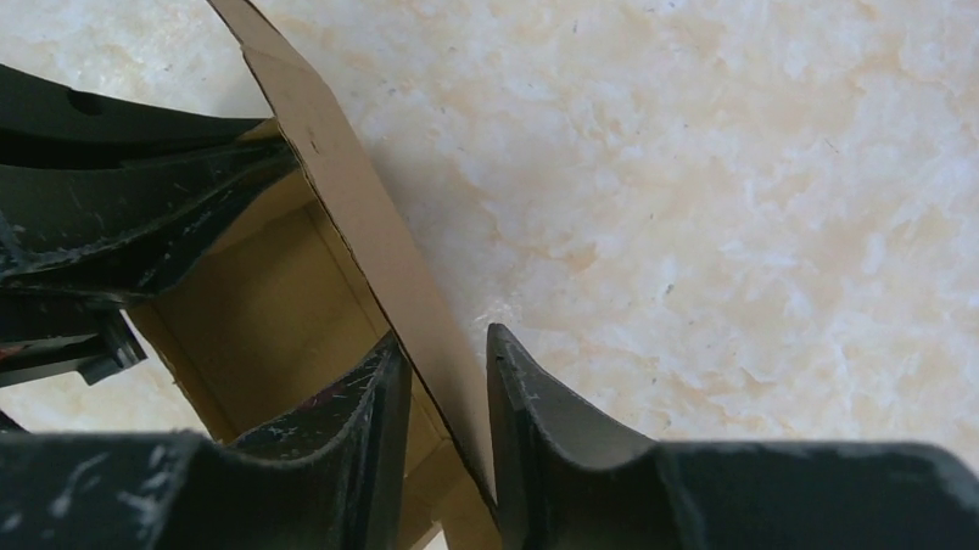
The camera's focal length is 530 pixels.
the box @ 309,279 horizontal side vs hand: left
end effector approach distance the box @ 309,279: 3.5 inches
